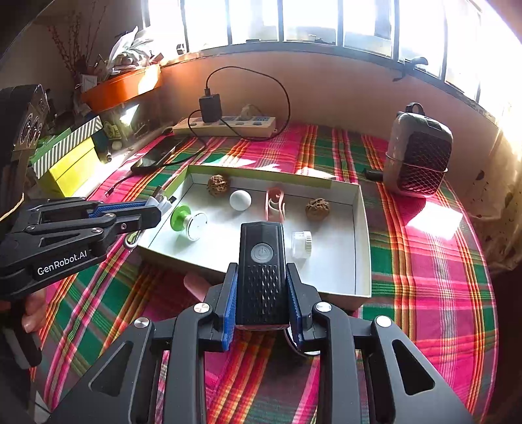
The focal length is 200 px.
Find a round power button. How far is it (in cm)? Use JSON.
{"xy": [261, 261], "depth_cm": 11.1}
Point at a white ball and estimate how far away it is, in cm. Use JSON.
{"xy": [240, 200], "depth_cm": 24.1}
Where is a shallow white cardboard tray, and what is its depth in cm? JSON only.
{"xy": [362, 235], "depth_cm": 18.9}
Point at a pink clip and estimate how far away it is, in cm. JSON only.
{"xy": [275, 203], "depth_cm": 24.1}
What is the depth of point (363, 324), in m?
0.07
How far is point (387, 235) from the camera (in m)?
0.22
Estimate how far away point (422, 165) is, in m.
0.21
